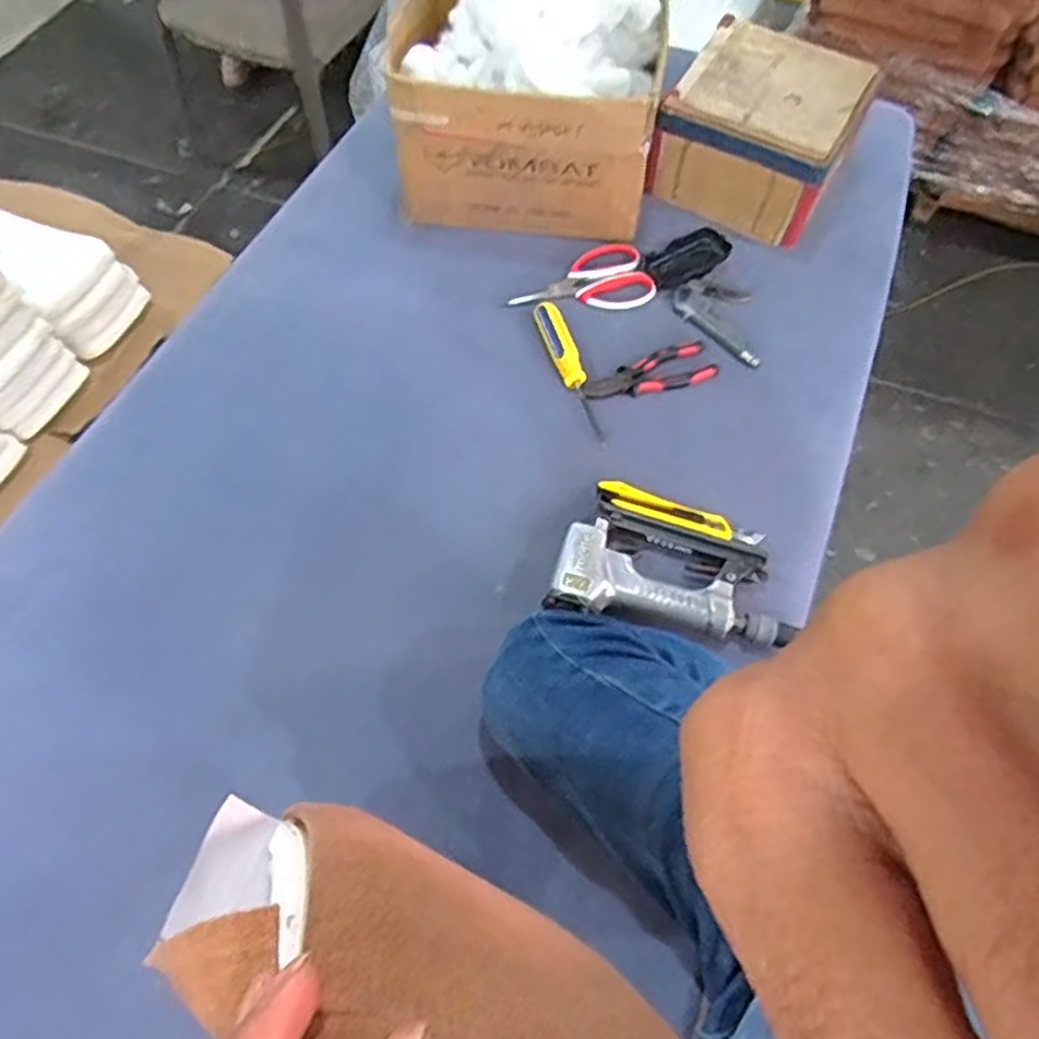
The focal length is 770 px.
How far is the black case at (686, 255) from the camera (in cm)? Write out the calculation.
Edge pixels: (651, 278), (726, 237)
Physical span across the line of sight ≈ 10.4 cm
Apparent span = sqrt((726 - 651)^2 + (278 - 237)^2) = 85 px
Distance from the camera = focal length * physical span / apparent span = 770 * 10.4 / 85 = 94.2 cm
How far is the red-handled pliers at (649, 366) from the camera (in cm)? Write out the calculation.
Edge pixels: (582, 398), (717, 364)
Physical span across the line of sight ≈ 15.7 cm
Apparent span = sqrt((717 - 582)^2 + (398 - 364)^2) = 139 px
Distance from the camera = focal length * physical span / apparent span = 770 * 15.7 / 139 = 87.0 cm
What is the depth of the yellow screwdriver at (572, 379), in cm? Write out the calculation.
Edge pixels: (540, 301), (603, 441)
Physical span across the line of sight ≈ 17.1 cm
Apparent span = sqrt((603 - 540)^2 + (441 - 301)^2) = 154 px
Distance from the camera = focal length * physical span / apparent span = 770 * 17.1 / 154 = 85.5 cm
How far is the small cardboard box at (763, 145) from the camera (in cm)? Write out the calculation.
Edge pixels: (801, 40), (716, 226)
Physical span across the line of sight ≈ 26.0 cm
Apparent span = sqrt((801 - 716)^2 + (226 - 40)^2) = 205 px
Distance from the camera = focal length * physical span / apparent span = 770 * 26.0 / 205 = 97.7 cm
